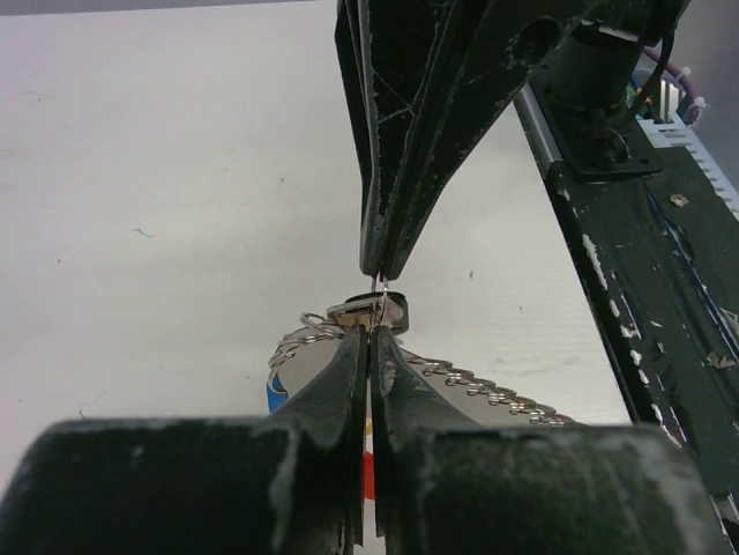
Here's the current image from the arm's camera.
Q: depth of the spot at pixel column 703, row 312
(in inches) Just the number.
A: 10.9
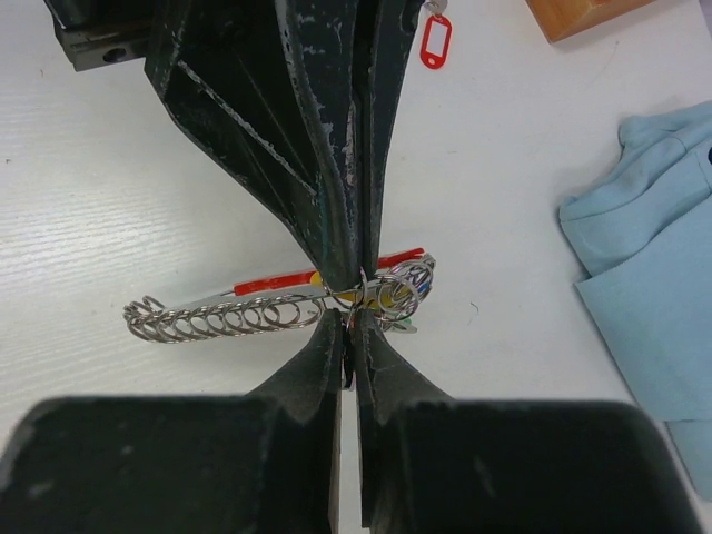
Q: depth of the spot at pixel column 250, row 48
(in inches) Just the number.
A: 4.1
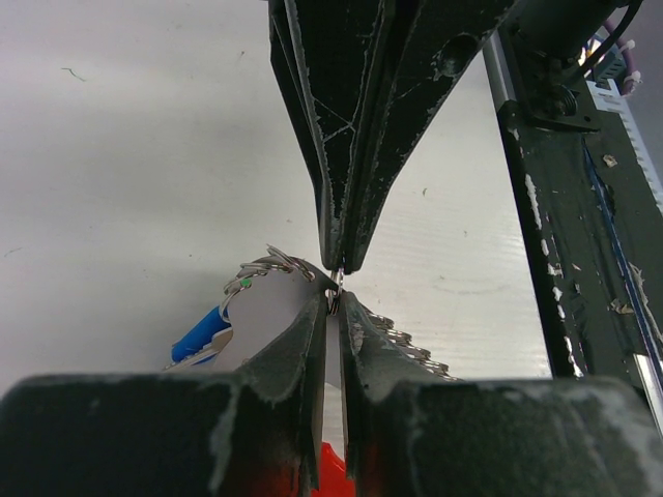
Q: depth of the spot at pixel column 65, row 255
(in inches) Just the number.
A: 8.0
